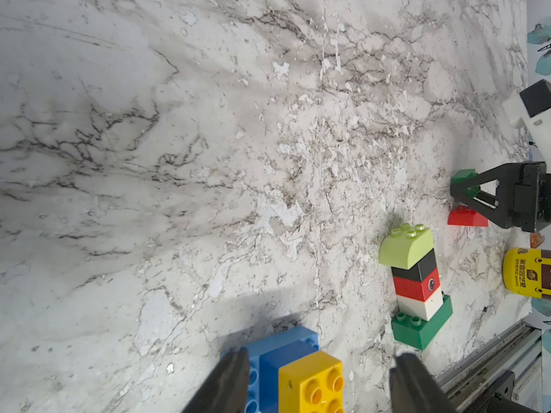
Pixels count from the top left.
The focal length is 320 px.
Straight-line range from the fingertips to the yellow brick at [310, 395]: 8.1 cm.
The Euclidean distance from the gripper fingertips to the loose red brick at [467, 217] is 34.7 cm.
